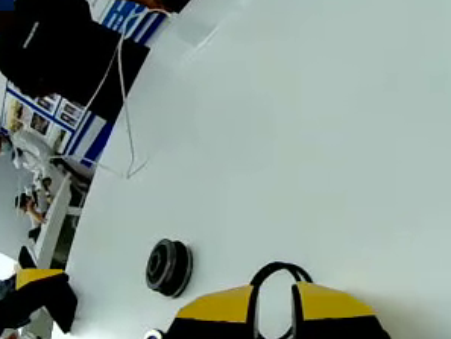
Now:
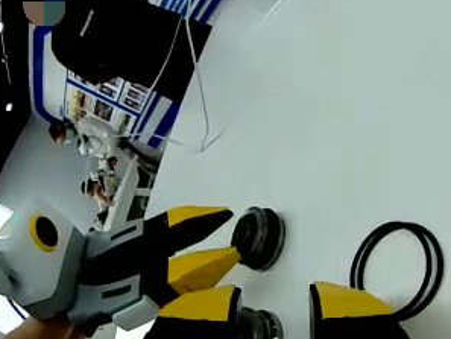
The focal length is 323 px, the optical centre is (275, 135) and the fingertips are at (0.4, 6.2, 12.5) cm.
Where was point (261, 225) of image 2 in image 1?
[170, 256]
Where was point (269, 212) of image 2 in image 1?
[179, 244]
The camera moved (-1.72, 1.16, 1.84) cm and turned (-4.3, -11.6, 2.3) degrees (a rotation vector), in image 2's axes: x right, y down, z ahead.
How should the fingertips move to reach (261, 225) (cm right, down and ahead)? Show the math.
Match in image 1: (170, 256)
Lens distortion: too large to triangulate
Estimated depth ≈ 19.9 cm
Right of the camera ≈ -0.9 cm
Down from the camera ≈ 5.7 cm
Offset = (right, down, depth) - fingertips = (-0.9, 5.7, 19.9) - (0.4, 6.2, 12.5) = (-1.3, -0.5, 7.4) cm
Between the fingers? no
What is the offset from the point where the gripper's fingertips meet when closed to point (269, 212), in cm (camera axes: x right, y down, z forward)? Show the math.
Match in image 1: (179, 244)
Lens distortion: too large to triangulate
Estimated depth ≈ 20.9 cm
Right of the camera = (x - centre x) * depth / focal length = (269 - 275) * 20.9 / 323 = -0.4 cm
Down from the camera = (y - centre y) * depth / focal length = (212 - 135) * 20.9 / 323 = 5.0 cm
Offset = (right, down, depth) - fingertips = (-0.4, 5.0, 20.9) - (0.4, 6.2, 12.5) = (-0.8, -1.2, 8.4) cm
Between the fingers? no
